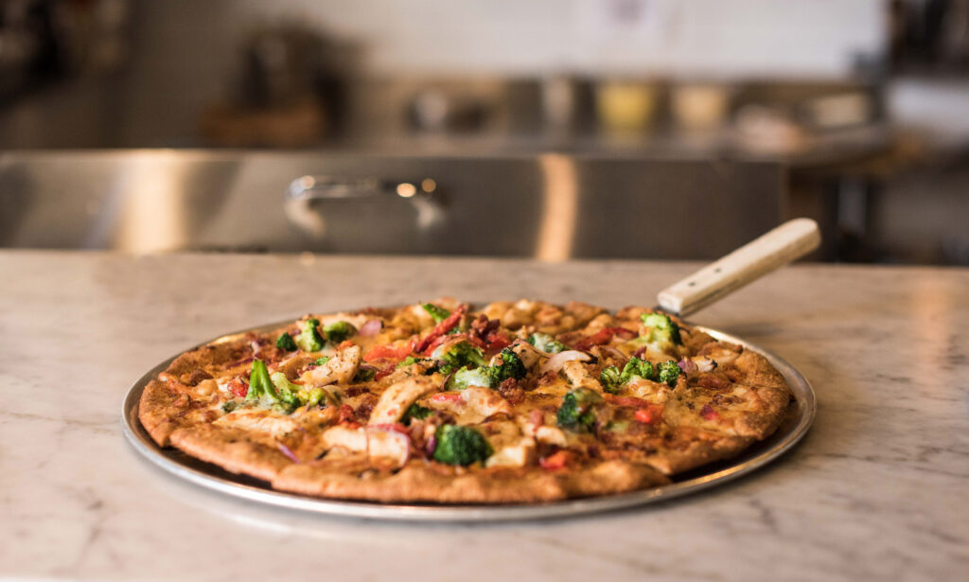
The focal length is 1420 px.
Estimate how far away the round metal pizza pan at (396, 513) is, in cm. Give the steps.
Edges: (125, 439), (815, 400)
Actual size ≈ 30.7 cm
Size in pixels = sqrt((815 - 125)^2 + (439 - 400)^2) = 691 px
Distance from the camera = focal length * actual size / size in pixels = 1420 * 30.7 / 691 = 63.1 cm
